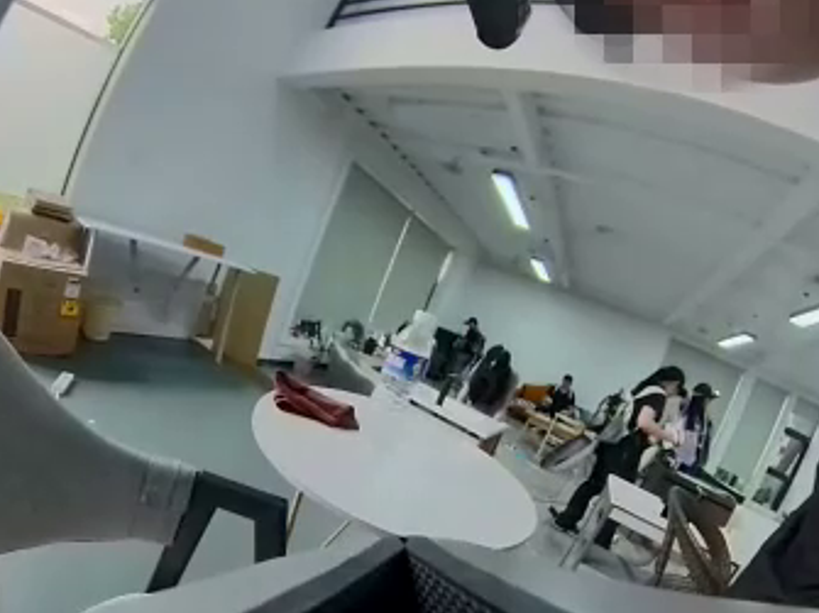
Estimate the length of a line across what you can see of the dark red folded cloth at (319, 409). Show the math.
Real size ≈ 15.4 cm
Edge pixels: (273, 386), (358, 428)
Size in the image = √((358 - 273)² + (428 - 386)²) = 95 px
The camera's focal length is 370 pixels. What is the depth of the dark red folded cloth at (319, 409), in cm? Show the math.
Distance from the camera = focal length × real size / size in the image = 370 × 15.4 / 95 = 60.0 cm
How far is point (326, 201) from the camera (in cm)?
361.8
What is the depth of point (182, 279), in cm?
238.7
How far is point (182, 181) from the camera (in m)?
2.382
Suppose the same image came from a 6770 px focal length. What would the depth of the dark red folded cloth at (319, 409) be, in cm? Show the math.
Distance from the camera = focal length × real size / size in the image = 6770 × 15.4 / 95 = 1097.5 cm
